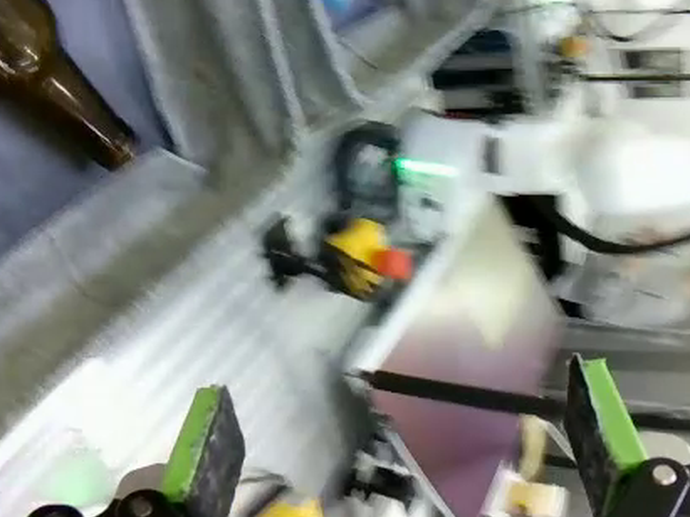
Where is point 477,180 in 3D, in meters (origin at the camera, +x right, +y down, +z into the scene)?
(0.201, -0.118, 0.906)

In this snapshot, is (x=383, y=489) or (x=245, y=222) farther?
(x=383, y=489)

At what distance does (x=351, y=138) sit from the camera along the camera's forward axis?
81.7cm

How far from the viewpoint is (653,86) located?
2.581 m

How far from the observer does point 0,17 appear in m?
0.218

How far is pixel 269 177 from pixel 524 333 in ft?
3.077

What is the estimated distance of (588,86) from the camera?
225.8 centimetres

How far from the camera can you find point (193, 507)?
0.359 feet

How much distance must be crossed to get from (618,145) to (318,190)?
41.1cm

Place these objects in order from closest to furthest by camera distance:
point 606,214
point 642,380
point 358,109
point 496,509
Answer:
point 358,109 → point 606,214 → point 496,509 → point 642,380

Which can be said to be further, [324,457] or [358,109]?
[324,457]

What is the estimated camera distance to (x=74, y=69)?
267mm

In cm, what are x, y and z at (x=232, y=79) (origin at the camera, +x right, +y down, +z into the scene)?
(-7.0, -10.9, 35.8)

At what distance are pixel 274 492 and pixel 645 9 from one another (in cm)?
171.4

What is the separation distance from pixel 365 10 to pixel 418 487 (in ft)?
2.174

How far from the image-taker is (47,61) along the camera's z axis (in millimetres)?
248

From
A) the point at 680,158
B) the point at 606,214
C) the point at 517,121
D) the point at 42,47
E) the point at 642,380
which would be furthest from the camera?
the point at 642,380

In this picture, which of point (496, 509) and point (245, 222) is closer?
point (245, 222)

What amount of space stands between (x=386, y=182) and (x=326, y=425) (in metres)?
0.363

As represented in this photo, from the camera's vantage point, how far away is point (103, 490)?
499 mm

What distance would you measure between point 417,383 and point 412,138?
1.382ft

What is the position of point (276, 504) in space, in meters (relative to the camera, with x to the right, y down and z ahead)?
(-0.087, 0.304, 0.710)

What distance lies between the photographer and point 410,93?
3.264 feet
